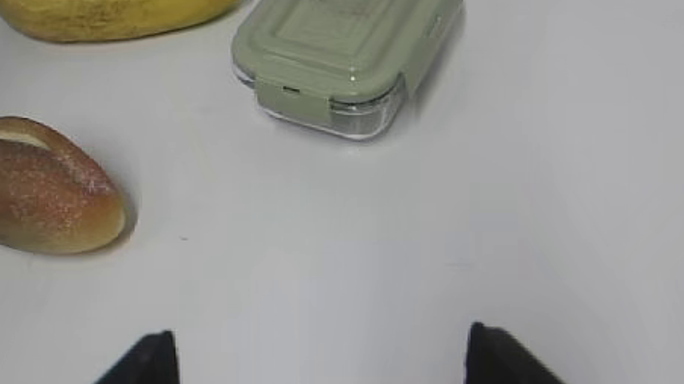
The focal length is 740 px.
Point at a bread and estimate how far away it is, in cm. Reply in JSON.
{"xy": [12, 180], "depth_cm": 37.5}
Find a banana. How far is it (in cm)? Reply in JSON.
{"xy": [53, 9], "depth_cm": 49.2}
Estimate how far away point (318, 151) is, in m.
0.442
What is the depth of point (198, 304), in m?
0.390
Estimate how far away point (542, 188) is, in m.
0.414
